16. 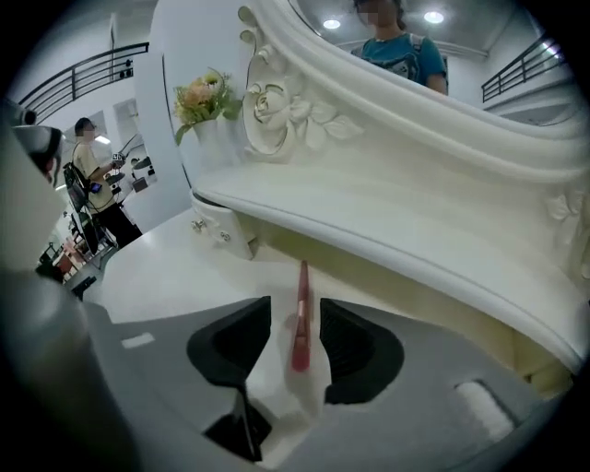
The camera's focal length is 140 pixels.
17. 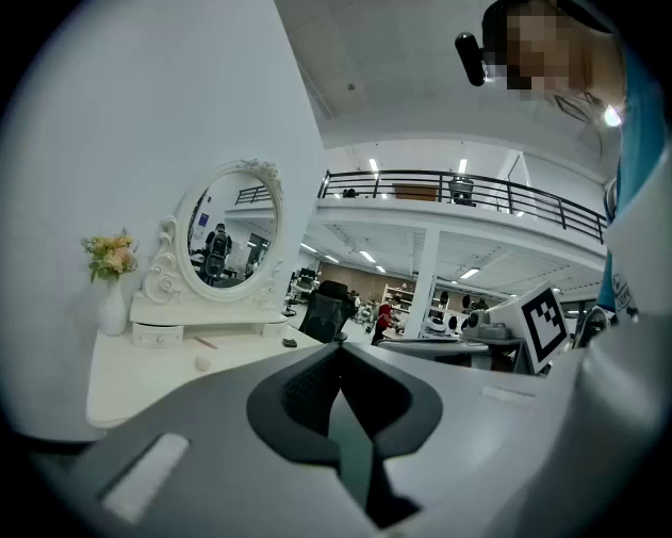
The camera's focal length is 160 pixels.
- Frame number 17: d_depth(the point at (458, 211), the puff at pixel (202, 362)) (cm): 168.1
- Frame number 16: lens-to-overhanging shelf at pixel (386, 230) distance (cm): 7.2
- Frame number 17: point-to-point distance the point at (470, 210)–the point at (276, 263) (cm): 281.5
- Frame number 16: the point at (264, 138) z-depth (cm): 21.5
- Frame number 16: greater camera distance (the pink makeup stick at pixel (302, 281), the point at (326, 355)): pink makeup stick at pixel (302, 281)
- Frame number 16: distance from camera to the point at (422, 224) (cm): 7.5
